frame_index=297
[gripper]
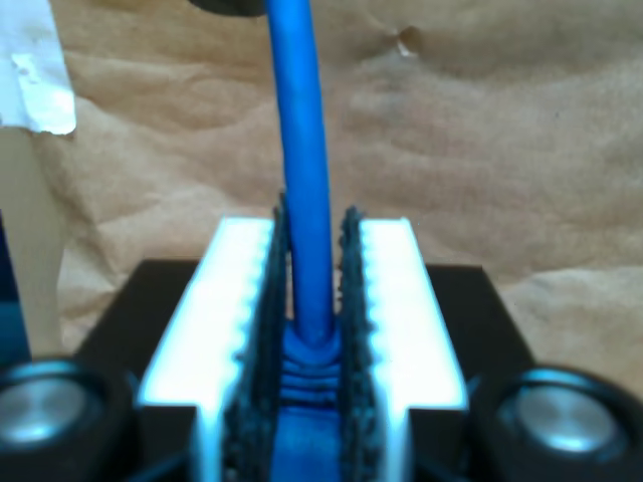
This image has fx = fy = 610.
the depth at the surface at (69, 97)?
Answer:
342 millimetres
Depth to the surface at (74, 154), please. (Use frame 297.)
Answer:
356 millimetres
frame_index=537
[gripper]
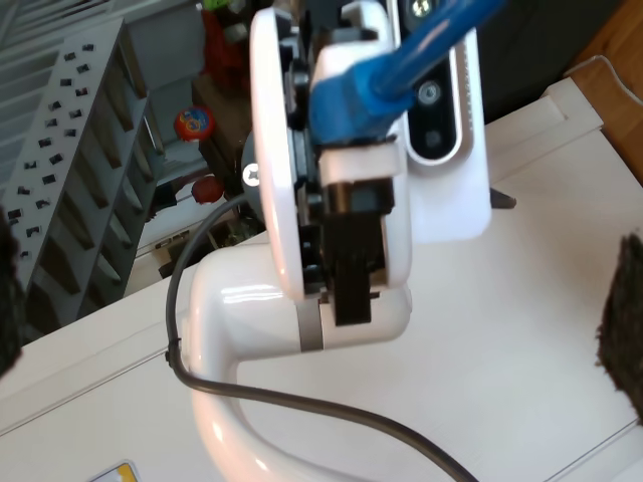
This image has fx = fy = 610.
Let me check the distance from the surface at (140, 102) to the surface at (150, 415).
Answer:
2975 millimetres
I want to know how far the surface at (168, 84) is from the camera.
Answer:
4076 millimetres
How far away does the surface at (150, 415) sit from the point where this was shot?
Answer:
1544 millimetres
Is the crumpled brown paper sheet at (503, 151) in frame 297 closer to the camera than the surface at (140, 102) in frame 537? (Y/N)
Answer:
Y
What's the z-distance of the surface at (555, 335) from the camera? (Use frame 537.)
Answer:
1689 millimetres
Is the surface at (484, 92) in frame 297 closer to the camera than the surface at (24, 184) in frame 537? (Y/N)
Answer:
Y
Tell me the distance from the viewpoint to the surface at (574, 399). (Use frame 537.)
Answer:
1620 millimetres
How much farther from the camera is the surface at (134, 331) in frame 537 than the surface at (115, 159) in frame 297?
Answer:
1272 millimetres
